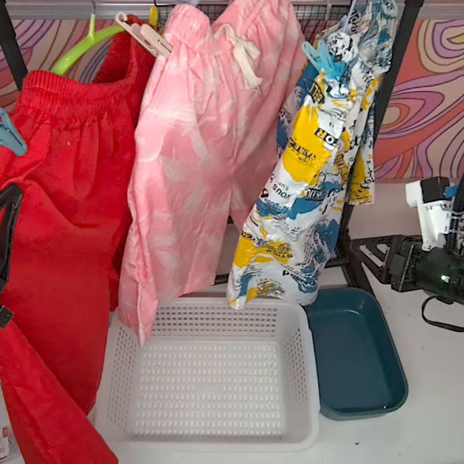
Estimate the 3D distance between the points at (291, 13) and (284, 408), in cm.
65.9
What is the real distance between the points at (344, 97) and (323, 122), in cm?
6.3
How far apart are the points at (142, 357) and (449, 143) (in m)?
0.879
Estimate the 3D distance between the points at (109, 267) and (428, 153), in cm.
88.1
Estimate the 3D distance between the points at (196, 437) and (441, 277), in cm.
49.3
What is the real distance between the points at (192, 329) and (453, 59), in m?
0.773
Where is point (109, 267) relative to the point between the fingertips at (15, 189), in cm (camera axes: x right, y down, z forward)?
1.1, 8.6, 29.2
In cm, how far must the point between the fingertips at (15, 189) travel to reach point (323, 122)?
35.2
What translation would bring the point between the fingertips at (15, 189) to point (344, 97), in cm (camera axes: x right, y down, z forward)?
32.3, -13.3, 21.2
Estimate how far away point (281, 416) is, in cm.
85.8
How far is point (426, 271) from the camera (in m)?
0.598
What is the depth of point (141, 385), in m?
0.896
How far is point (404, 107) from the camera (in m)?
1.116
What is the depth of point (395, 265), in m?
0.603
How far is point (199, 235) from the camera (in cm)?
82.7
